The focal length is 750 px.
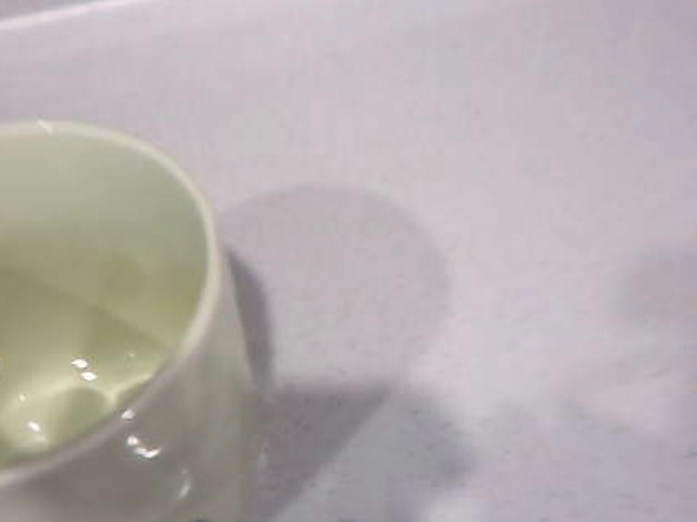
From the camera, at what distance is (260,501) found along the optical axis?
0.21 m

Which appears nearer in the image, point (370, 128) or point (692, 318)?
point (692, 318)

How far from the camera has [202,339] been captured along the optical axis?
0.446 feet

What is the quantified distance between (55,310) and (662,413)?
7.02 inches

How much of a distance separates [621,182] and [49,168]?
8.06 inches

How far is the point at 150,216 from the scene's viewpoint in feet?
0.58

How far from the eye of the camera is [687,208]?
27.7 cm

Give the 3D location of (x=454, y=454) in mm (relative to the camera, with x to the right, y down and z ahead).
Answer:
(31, 56, 219)

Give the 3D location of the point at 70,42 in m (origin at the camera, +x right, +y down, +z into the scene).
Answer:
(-0.128, -0.101, 0.350)

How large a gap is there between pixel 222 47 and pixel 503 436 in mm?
220

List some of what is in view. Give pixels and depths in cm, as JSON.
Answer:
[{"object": "mug", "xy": [20, 363], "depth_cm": 21.8}]

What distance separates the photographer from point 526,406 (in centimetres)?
22.8

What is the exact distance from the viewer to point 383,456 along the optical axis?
0.22 m

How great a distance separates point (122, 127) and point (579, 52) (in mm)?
202

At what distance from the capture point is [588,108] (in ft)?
1.03

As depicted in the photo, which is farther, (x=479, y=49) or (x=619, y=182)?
(x=479, y=49)

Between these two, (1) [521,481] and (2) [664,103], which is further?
(2) [664,103]

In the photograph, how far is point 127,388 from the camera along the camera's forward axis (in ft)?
0.76
